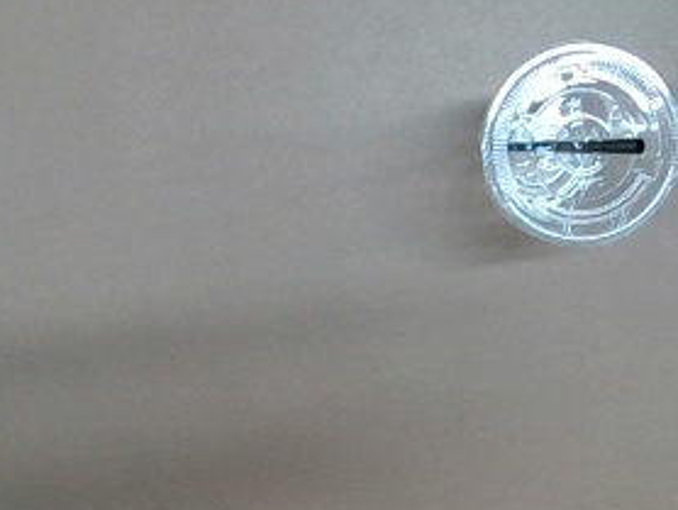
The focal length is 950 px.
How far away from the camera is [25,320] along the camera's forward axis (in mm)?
626

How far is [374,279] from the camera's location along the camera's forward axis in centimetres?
61.1

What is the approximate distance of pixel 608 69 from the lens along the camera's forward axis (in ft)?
1.482

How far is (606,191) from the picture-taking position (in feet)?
1.511

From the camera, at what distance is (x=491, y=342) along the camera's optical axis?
61.2cm

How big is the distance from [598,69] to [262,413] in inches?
12.27

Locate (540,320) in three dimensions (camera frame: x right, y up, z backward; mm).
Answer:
(131, -43, -609)

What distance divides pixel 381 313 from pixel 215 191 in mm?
132

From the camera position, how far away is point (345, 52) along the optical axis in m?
0.598

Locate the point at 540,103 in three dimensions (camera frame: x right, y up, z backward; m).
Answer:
(0.097, 0.072, -0.459)

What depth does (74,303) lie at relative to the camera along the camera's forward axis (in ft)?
2.044

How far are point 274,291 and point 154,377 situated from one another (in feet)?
0.323

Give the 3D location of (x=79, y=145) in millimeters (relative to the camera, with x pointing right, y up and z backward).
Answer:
(-164, 69, -613)

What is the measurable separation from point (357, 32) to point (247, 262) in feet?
0.523

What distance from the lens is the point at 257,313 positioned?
0.617 metres

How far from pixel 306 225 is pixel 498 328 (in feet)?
0.463

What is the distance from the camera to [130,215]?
615 millimetres

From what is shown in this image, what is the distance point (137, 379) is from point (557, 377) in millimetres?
277
